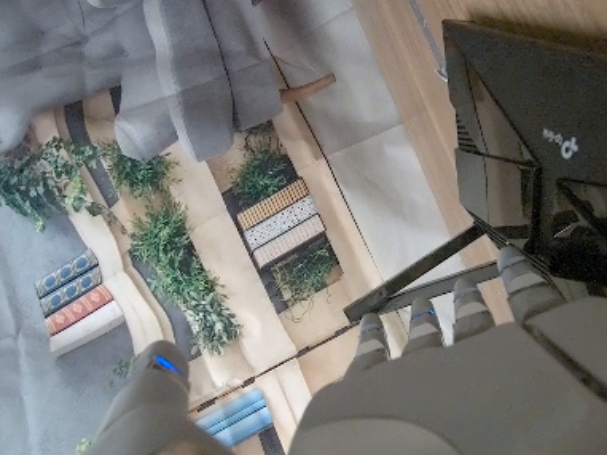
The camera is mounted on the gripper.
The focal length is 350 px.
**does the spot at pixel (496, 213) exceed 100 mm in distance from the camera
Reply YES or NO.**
YES

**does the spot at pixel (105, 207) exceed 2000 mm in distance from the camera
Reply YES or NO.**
NO

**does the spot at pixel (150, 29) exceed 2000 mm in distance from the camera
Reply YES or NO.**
NO

